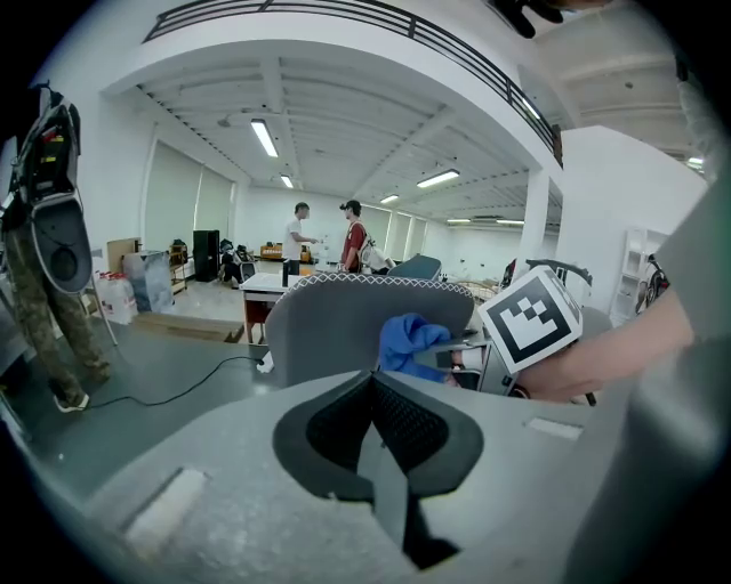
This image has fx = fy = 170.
Between the cloth seen at (408, 343) and the spot at (312, 149), the nearer to the camera turns out to be the cloth seen at (408, 343).
The range from the camera to the spot at (451, 181) is 3.39 m.
Relative to the camera, the spot at (412, 169) sits at a depth of 3.24 m.
